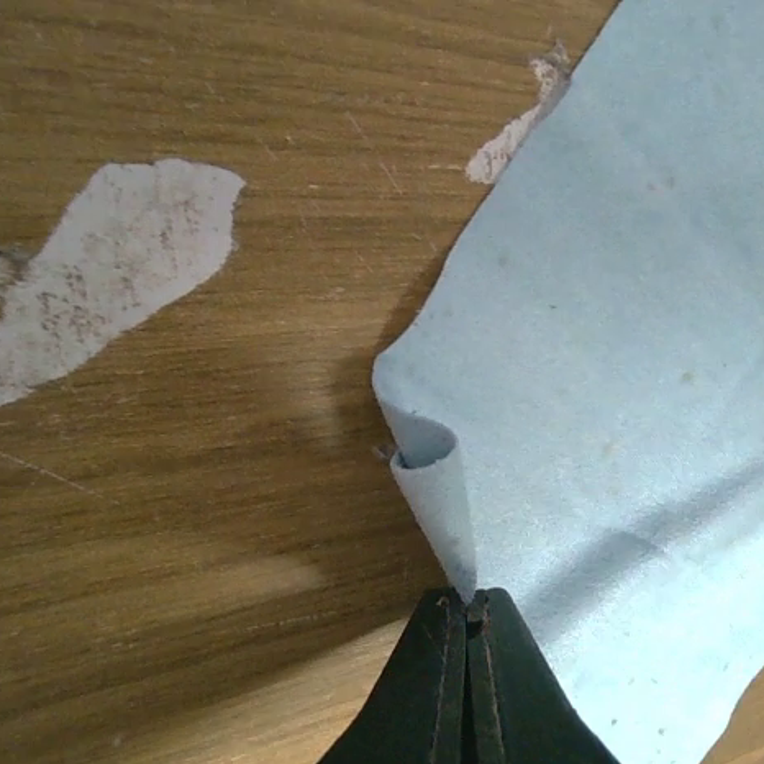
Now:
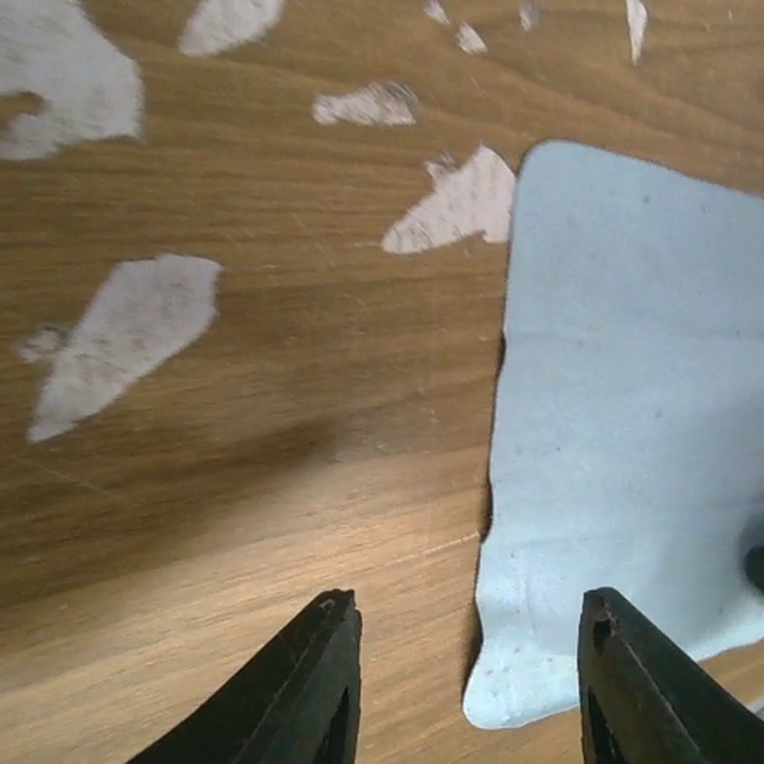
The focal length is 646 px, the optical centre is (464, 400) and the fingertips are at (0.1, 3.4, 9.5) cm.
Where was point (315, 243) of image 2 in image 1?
[377, 159]
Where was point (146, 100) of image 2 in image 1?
out of view
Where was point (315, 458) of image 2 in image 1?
[360, 450]
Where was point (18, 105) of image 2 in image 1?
out of view
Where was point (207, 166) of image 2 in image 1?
[232, 33]
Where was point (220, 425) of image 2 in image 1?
[237, 401]
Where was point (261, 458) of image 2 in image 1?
[290, 448]
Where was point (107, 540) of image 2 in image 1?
[75, 548]
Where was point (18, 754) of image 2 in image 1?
out of view
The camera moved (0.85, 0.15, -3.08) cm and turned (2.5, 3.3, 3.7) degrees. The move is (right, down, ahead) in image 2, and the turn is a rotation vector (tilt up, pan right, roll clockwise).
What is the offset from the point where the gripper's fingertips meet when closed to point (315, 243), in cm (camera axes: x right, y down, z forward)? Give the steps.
In image 1: (377, 159)
Lens distortion: small
With the camera's turn undone = (377, 159) rotated by (-2.5, -3.3, -3.7) degrees = (326, 196)
Disparity in y = 196 - 243 = -47 px
Pixels from centre = 196 - 400 = -204 px
Depth = (focal length * move down - pixels from centre * move ahead) / disparity = (646 * 0.15 - (-204) * (-3.08)) / (-47) = (96.9 - 628.32) / (-47) = -531.42 / (-47) = 11.3 cm
Right of the camera = (x - centre x) * depth / focal length = (315 - 464) * 11.3 / 646 = -2.6 cm
Down from the camera = (y - centre y) * depth / focal length = (243 - 400) * 11.3 / 646 = -2.7 cm
From the fingertips = (right, down, depth) - fingertips = (-2.6, -2.7, 11.3) - (0.1, 3.4, 9.5) = (-2.7, -6.1, 1.8) cm
Between the fingers? no
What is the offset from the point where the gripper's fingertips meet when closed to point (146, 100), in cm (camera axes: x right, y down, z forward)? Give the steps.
In image 1: out of view, so can't triangulate
Estimated depth ~ 9.5 cm
Right of the camera = (x - centre x) * depth / focal length = (146 - 464) * 9.5 / 646 = -4.7 cm
Down from the camera = (y - centre y) * depth / focal length = (100 - 400) * 9.5 / 646 = -4.4 cm
From the fingertips = (right, down, depth) - fingertips = (-4.7, -4.4, 9.5) - (0.1, 3.4, 9.5) = (-4.8, -7.8, 0.0) cm
Between the fingers? no
